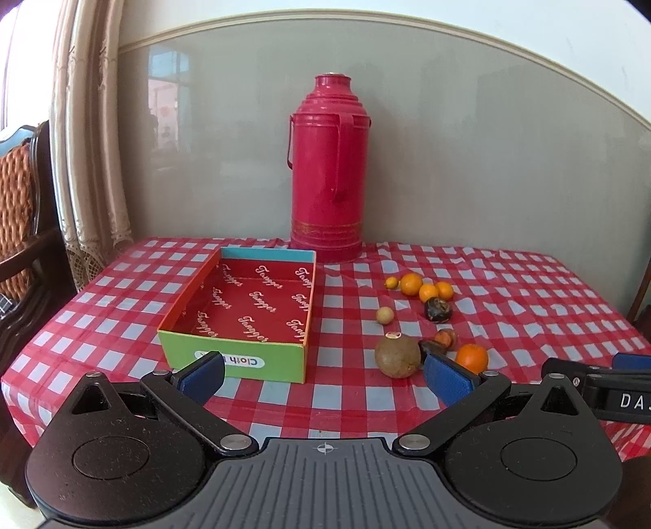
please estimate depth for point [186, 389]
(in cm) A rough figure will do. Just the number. 10
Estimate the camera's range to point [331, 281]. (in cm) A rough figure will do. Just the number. 52
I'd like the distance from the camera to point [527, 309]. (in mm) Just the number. 451
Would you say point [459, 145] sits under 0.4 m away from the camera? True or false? False.
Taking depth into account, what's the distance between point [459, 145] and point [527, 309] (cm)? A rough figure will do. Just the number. 40
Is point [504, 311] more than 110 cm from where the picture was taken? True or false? False.
